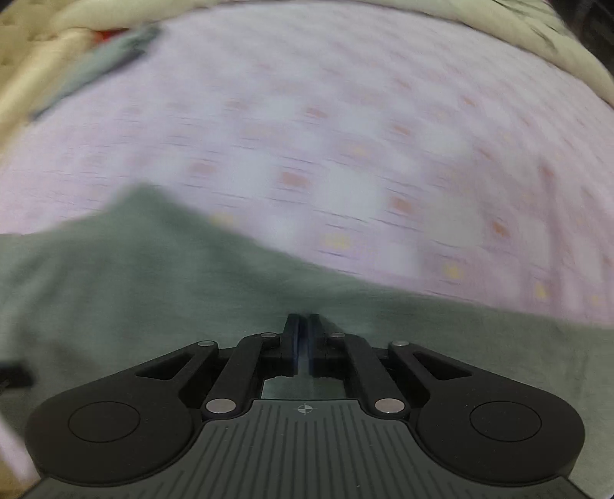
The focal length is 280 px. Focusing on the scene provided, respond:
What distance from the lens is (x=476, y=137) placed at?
243 millimetres

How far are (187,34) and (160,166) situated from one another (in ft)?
1.36

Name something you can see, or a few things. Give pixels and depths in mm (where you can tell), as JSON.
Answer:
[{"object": "pink sheet", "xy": [345, 134], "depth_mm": 242}, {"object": "pants", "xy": [134, 288]}]

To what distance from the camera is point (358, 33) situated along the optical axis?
1.183ft

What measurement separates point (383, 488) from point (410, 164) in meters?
0.23

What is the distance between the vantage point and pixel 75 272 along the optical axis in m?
0.17

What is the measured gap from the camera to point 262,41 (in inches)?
13.90

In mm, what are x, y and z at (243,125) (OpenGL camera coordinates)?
(-62, 128, -253)

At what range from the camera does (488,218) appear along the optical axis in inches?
7.87

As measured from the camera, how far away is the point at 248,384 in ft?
0.21

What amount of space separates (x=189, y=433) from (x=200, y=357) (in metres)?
0.03

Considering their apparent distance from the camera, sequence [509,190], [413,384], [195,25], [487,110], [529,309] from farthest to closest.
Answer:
[195,25] > [487,110] > [509,190] > [529,309] > [413,384]

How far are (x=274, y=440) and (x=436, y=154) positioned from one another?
255mm

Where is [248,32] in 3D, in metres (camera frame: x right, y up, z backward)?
(-0.102, 0.388, -0.377)

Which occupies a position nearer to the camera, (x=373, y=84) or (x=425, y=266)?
(x=425, y=266)

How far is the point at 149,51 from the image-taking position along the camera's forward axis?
0.37 metres

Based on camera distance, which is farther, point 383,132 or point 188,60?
point 188,60

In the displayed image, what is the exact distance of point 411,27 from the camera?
1.262 feet
